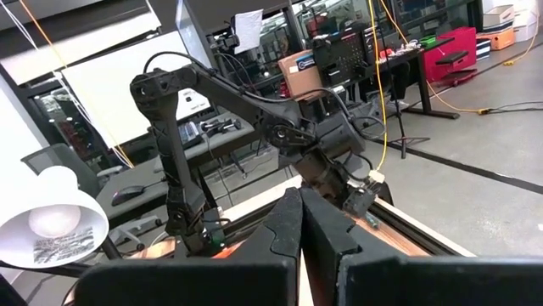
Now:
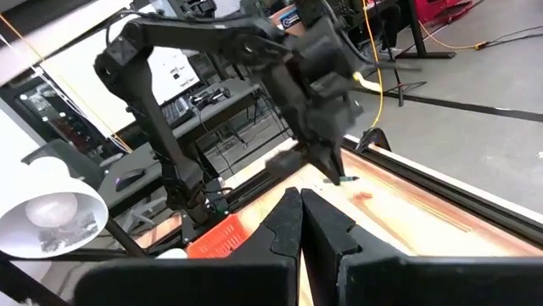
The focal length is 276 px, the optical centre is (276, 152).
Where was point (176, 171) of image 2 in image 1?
[184, 195]
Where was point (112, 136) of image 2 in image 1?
[115, 147]
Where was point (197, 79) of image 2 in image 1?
[207, 105]
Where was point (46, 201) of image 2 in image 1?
[50, 211]
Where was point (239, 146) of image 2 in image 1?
[239, 175]
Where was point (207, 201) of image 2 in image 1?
[204, 230]
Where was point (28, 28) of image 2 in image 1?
[59, 36]
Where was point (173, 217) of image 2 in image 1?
[166, 241]
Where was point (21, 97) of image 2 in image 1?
[35, 97]
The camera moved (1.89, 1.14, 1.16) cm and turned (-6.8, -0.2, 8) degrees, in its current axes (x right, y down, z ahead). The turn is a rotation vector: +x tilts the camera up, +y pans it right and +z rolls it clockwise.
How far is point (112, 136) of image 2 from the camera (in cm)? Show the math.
In image 1: (115, 147)
Lens distortion: small
With the camera's turn undone = (115, 147) rotated by (6.8, 0.2, -8) degrees = (114, 137)
Shift in x = 114 - 112 = 2 px, too small to triangulate
Estimated depth ≈ 279.1 cm
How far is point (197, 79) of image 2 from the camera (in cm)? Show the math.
In image 1: (207, 105)
Lens distortion: small
With the camera's turn undone = (207, 105) rotated by (6.8, 0.2, -8) degrees = (198, 81)
Shift in y = 81 - 79 = 2 px, too small to triangulate
Estimated depth ≈ 295.2 cm
